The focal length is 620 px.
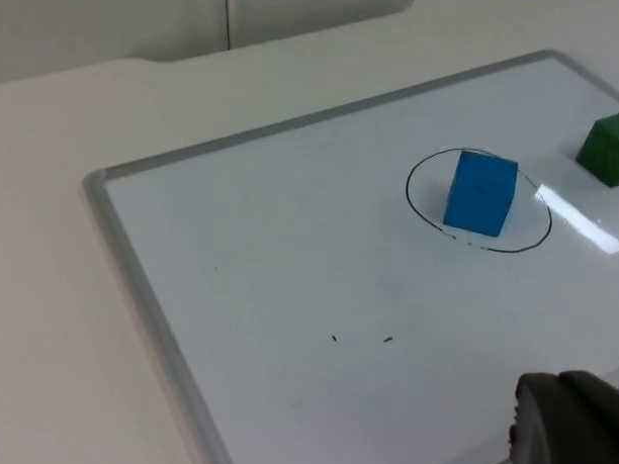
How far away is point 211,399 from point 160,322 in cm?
7.8

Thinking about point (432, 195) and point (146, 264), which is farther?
point (432, 195)

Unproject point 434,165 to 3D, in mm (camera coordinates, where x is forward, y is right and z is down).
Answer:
(614, 123, -66)

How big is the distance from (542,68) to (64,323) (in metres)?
0.61

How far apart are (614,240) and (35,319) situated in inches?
19.08

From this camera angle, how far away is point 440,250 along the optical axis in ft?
1.75

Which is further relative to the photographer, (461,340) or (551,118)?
(551,118)

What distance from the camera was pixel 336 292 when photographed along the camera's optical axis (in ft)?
1.62

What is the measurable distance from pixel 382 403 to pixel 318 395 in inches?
1.77

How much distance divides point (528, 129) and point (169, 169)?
14.79 inches

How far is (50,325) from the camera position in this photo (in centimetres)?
46.2

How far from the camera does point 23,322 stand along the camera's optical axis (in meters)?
0.46

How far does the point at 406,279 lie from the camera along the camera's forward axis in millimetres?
507

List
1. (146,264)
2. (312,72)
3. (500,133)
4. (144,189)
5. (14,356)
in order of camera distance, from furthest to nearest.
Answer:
(312,72) > (500,133) > (144,189) > (146,264) > (14,356)

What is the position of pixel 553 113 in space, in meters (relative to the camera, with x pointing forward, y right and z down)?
(0.688, 0.268, -0.130)

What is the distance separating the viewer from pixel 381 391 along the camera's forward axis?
0.43m

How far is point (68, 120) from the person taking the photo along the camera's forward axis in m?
0.64

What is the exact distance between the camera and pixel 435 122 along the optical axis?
0.67 metres

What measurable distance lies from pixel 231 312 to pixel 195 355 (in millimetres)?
44

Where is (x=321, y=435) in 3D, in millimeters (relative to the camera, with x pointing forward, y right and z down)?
(409, 8, 135)

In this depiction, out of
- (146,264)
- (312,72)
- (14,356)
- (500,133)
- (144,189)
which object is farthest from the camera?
(312,72)

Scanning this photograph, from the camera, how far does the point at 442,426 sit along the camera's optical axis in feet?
1.37

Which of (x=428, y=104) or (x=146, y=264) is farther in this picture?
(x=428, y=104)
